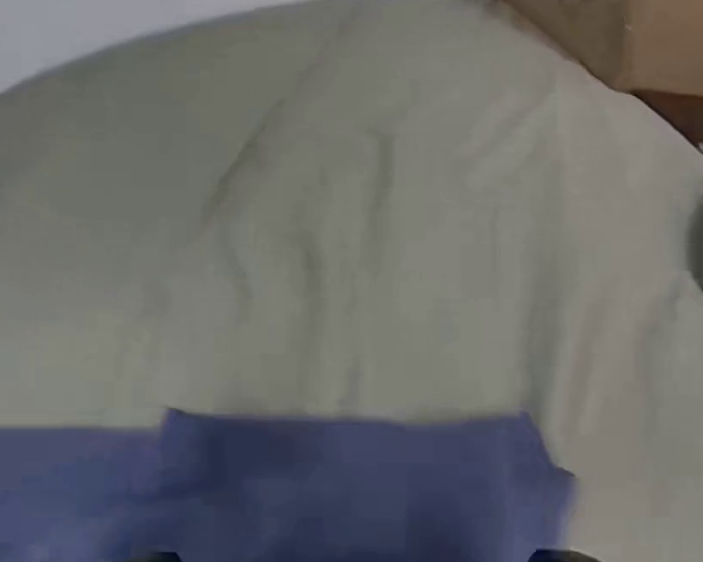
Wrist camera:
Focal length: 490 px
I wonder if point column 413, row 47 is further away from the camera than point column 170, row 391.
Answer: Yep.
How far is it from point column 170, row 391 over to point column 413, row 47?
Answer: It's about 22.3 inches.
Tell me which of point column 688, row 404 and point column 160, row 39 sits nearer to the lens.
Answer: It looks like point column 688, row 404 is nearer.
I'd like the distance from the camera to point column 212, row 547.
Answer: Approximately 7.6 inches.
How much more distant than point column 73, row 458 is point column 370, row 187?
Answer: Roughly 5.7 inches.
